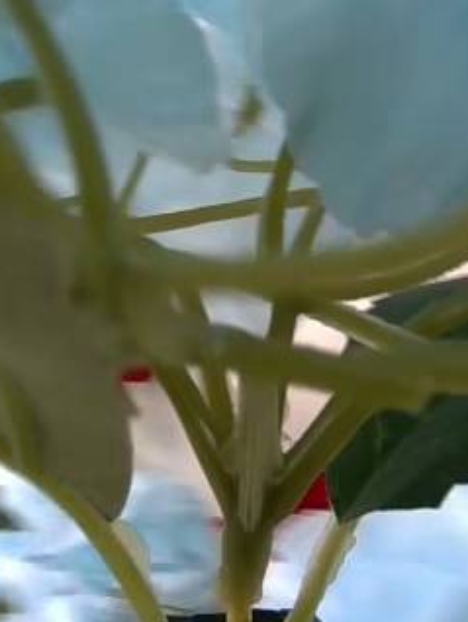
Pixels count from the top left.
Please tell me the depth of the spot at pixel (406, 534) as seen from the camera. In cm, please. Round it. It's roughly 32 centimetres from the lens.
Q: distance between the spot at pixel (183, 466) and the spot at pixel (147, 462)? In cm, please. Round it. They're about 3 centimetres apart.
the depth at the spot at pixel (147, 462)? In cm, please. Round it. 45 centimetres or so.
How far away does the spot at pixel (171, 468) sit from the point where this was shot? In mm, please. 433 millimetres from the camera.
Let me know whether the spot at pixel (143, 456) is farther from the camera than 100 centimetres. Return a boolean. False
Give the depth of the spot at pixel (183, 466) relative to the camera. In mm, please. Somewhere near 425 millimetres.
